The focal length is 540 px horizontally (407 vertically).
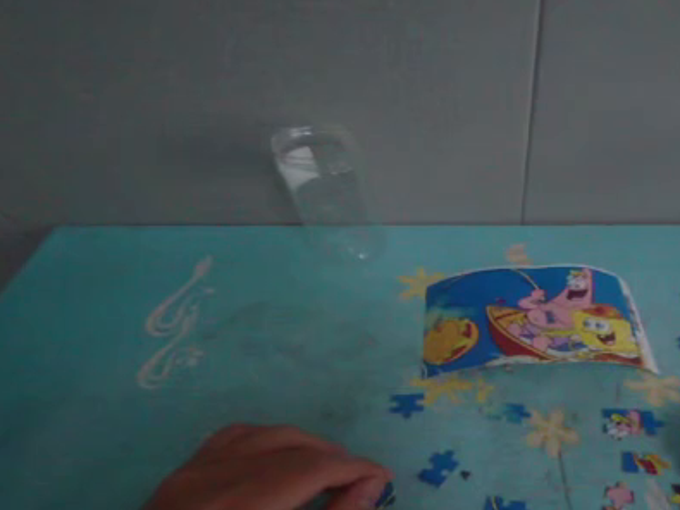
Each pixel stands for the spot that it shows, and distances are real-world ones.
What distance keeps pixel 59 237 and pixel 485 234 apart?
1.080ft

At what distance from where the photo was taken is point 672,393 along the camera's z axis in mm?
274

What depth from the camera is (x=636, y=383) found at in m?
0.286

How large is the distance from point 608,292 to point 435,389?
14.9 centimetres

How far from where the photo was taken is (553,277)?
0.340 m

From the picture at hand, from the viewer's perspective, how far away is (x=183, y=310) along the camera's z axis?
410mm

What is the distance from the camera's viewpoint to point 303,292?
0.406 meters

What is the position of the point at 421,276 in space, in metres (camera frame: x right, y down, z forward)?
(0.059, 0.020, 0.398)

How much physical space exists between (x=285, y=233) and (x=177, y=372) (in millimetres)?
171

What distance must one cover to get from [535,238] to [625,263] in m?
0.077

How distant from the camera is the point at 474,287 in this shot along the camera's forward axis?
1.161ft

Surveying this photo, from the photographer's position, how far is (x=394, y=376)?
33.0 centimetres

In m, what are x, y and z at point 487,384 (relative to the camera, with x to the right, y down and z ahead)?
(0.087, 0.104, 0.309)

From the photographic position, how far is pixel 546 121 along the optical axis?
389mm

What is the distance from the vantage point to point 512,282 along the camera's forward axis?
1.133 ft

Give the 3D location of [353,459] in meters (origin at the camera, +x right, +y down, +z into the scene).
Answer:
(0.004, 0.119, 0.231)

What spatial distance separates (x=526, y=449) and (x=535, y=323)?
10.0 centimetres
